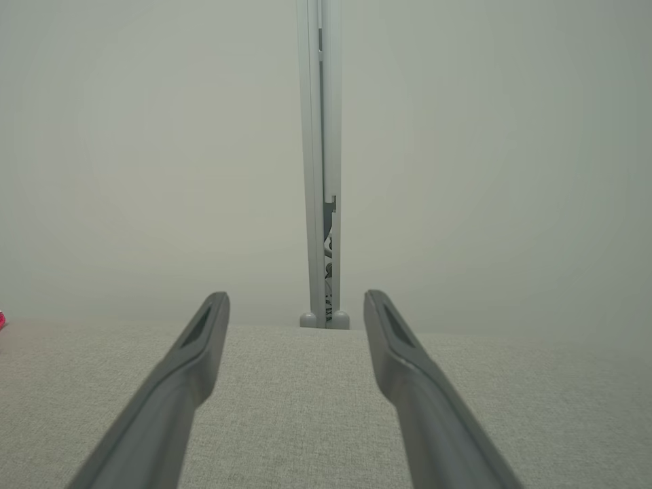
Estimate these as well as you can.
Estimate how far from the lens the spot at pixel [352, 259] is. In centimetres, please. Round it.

About 71 cm

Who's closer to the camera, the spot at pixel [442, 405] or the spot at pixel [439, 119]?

The spot at pixel [442, 405]

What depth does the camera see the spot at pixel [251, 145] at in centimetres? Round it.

About 64 cm

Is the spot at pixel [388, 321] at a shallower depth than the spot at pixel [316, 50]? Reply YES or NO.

YES

